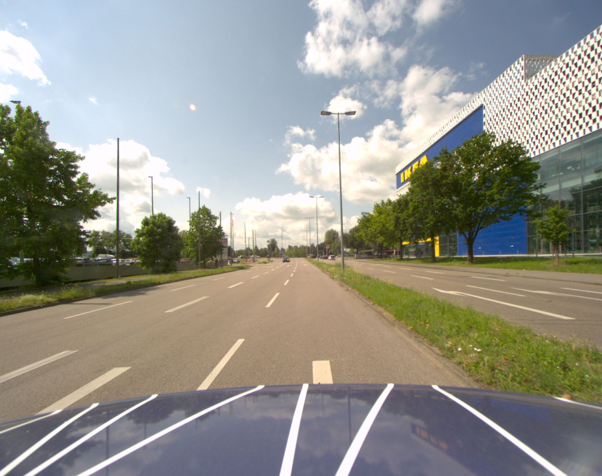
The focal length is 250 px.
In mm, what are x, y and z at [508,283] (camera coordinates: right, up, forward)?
(10986, -2399, 12852)

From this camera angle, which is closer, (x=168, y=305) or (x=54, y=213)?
(x=168, y=305)

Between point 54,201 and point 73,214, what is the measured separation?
278 cm

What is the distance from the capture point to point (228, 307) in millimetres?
8476

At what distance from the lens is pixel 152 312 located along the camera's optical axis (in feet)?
27.2

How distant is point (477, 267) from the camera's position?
81.8 ft

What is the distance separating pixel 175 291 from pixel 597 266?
27877 millimetres

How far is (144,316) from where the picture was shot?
25.2 ft

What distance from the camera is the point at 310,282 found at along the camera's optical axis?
617 inches

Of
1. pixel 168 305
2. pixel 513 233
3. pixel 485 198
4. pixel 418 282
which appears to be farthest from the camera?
pixel 513 233

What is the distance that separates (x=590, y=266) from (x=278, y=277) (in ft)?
74.9

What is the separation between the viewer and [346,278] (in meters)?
14.1

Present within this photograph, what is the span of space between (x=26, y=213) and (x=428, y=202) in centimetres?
3665

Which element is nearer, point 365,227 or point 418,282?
point 418,282

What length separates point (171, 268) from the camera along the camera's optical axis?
2779 centimetres

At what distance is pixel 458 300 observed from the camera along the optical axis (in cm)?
806

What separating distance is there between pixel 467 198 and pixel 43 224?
114 ft

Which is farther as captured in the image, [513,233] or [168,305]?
[513,233]

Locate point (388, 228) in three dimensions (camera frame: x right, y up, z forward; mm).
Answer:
(16691, 1661, 47688)

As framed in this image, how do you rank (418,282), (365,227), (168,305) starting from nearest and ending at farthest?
(168,305) < (418,282) < (365,227)

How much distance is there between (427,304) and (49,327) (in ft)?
33.8

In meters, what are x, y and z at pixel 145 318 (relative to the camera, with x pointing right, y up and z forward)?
(-4.63, -2.41, 7.45)

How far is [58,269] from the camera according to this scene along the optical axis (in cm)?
1545
